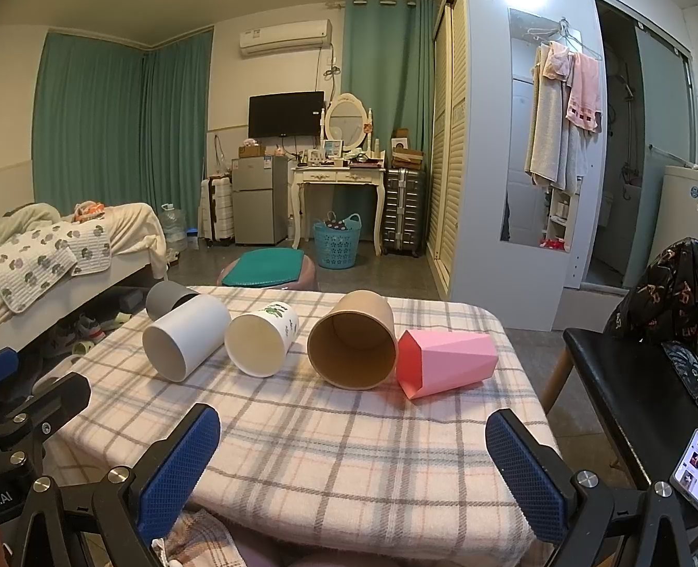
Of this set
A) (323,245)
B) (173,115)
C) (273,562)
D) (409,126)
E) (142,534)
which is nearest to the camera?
(142,534)

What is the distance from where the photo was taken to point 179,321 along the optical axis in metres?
0.309

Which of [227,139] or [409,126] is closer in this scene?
[409,126]

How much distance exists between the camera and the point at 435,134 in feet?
7.786

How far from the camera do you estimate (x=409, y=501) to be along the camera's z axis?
0.189m

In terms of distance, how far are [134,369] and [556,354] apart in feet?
5.177

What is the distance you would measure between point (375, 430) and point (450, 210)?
66.79 inches

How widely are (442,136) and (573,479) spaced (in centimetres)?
238.3

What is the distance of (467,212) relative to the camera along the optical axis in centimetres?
133.0

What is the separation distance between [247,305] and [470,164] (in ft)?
3.812

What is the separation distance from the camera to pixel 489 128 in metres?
1.176

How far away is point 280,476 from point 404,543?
0.350 feet

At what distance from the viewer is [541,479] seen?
6.1 cm

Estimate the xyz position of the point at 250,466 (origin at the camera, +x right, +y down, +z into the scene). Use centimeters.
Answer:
(-7.9, 14.4, 21.6)

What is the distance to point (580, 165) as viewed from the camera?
1113 mm

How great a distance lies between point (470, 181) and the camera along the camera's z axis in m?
1.280

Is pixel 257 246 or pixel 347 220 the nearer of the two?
pixel 347 220

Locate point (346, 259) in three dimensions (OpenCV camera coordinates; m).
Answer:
(-0.018, -0.168, 2.243)

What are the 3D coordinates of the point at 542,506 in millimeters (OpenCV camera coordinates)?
(51, 57, 57)

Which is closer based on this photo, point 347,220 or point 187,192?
point 347,220

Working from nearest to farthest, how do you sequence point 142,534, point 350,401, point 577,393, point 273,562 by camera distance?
point 142,534 → point 273,562 → point 350,401 → point 577,393

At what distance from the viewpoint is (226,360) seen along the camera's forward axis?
357 millimetres

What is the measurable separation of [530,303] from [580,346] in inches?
40.48
